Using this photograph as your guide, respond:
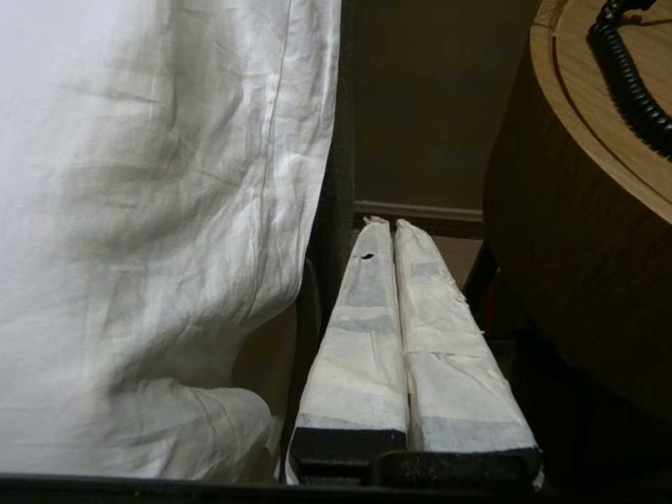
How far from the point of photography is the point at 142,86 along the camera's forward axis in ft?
0.669

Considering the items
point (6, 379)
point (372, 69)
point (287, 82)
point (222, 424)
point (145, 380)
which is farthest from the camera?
point (372, 69)

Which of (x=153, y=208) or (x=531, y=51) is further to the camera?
(x=531, y=51)

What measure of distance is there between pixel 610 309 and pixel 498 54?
44.3 centimetres

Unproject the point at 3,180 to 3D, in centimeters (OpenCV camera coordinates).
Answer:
(-12.3, -2.7, 17.0)

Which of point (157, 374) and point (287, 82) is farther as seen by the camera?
point (287, 82)

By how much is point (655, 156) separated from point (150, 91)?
0.878ft

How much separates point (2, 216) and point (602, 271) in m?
0.308

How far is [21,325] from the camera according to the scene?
16.1cm

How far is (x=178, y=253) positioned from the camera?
215 mm

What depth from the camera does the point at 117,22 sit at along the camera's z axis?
0.201 m

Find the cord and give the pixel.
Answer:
(663, 127)

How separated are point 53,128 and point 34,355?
8.8cm

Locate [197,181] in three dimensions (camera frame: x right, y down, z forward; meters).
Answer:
(-0.070, -0.036, 0.233)

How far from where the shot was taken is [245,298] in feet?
0.773

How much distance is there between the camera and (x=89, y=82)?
192 millimetres

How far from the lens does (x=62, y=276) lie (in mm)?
169

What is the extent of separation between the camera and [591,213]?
260 millimetres
